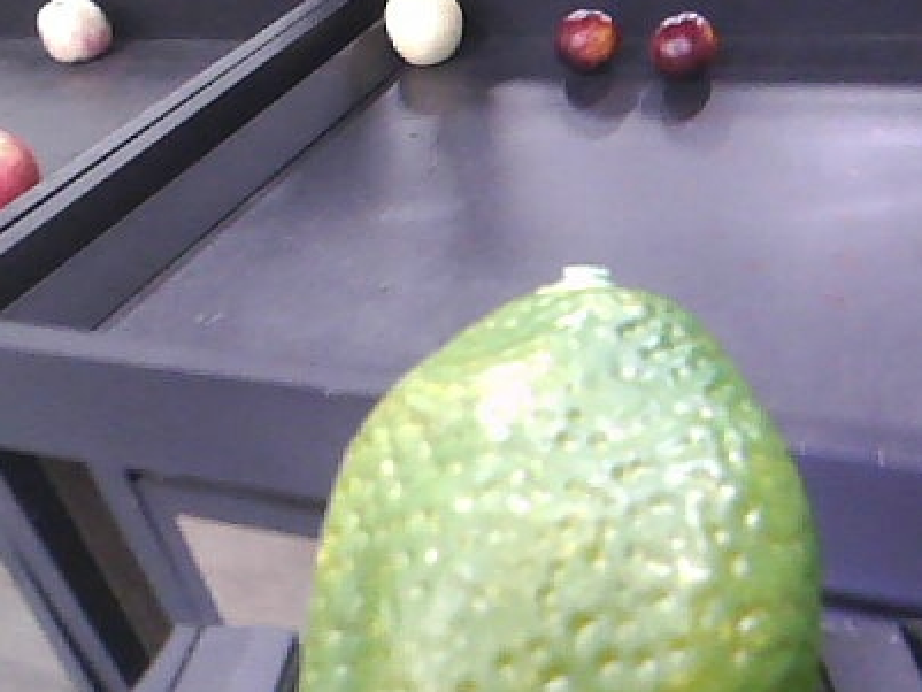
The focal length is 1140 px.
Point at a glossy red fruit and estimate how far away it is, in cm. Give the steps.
Position in the image: (684, 40)
Edge pixels: (651, 44), (718, 44)
Apparent size = 718 − 651 = 67 px
Real size ≈ 6.2 cm
Depth = focal length × real size ÷ apparent size = 1140 × 6.2 ÷ 67 = 105.5 cm
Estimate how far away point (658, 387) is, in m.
0.114
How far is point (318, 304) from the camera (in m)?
0.864
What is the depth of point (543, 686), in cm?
9.7
